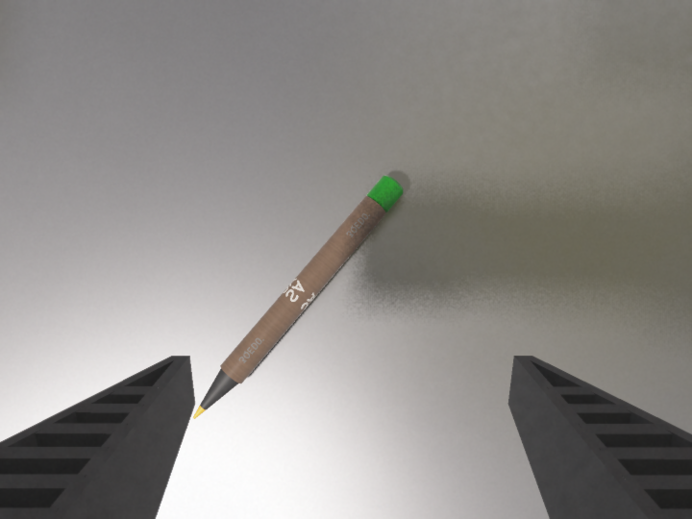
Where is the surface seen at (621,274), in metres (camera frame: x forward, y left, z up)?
(0.193, -0.100, -0.005)

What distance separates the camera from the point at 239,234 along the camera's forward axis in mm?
202

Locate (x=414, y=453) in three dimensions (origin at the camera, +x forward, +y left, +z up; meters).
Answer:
(0.187, -0.024, -0.068)

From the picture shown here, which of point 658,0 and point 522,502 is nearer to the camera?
point 522,502

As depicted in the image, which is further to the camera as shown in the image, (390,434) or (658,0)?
(658,0)

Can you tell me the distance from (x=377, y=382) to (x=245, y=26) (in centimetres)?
15.0

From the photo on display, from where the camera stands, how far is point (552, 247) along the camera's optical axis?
0.20m

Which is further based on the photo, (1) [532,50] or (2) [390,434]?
(1) [532,50]

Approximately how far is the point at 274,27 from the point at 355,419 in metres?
0.16

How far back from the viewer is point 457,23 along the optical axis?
21.3cm

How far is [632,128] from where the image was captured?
0.663 ft

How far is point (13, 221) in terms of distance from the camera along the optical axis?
0.21 m

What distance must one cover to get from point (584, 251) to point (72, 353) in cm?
19.3

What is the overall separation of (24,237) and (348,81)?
5.50 inches

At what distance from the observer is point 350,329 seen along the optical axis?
0.20 meters

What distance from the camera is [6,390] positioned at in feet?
0.65

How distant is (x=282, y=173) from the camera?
0.675 feet
